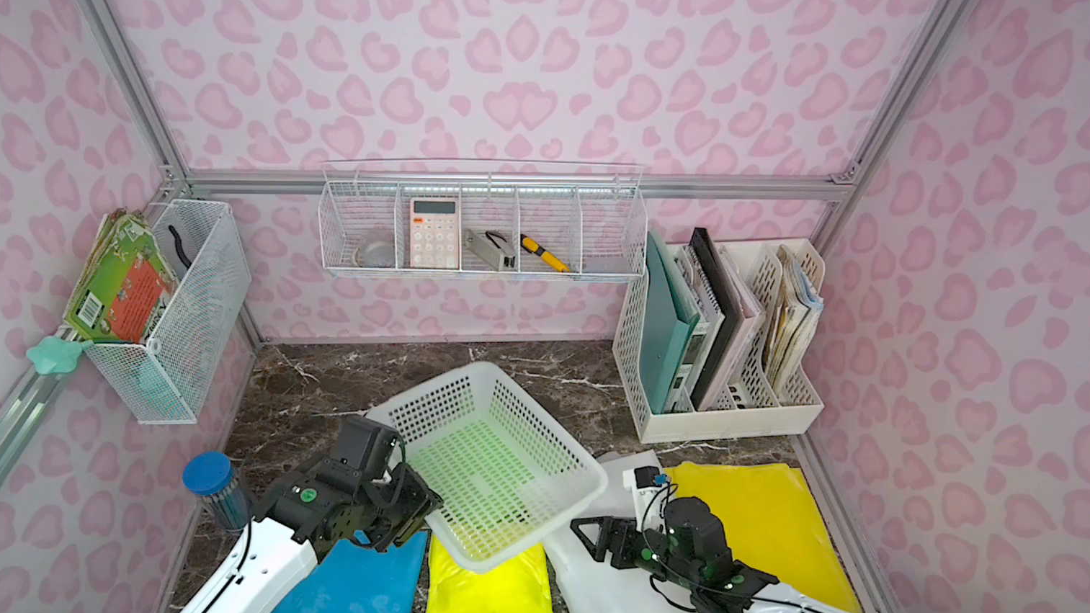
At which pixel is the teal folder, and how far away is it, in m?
(669, 323), 0.834 m
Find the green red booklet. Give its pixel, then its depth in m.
(127, 277), 0.745 m
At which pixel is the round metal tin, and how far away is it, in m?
(377, 252), 0.949 m
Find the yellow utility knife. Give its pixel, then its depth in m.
(526, 243), 1.011 m
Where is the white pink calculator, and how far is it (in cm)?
(434, 227), 96.7 cm
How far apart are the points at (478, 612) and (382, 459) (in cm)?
35.9
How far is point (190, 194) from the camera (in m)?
0.962
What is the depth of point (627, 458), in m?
1.001
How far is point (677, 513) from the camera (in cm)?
68.4
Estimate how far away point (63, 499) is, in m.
0.729
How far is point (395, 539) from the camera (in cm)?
67.6
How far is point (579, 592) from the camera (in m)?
0.848
